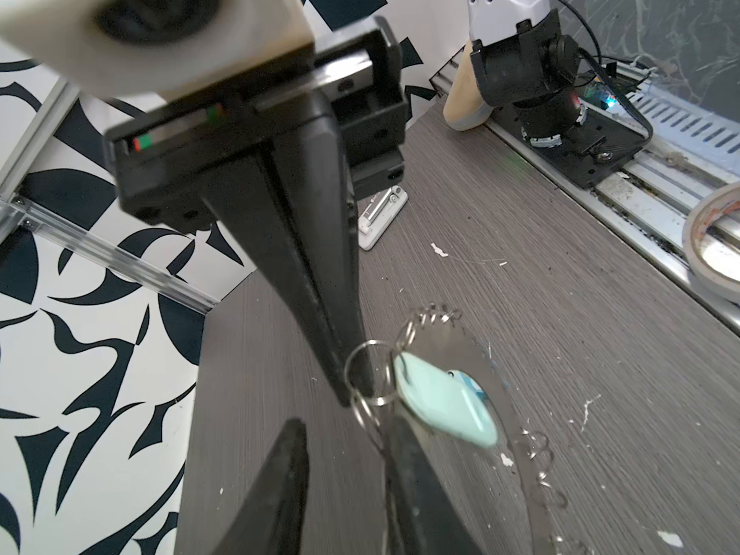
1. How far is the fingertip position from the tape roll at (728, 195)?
35.9 centimetres
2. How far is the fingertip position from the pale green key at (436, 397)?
3.1 centimetres
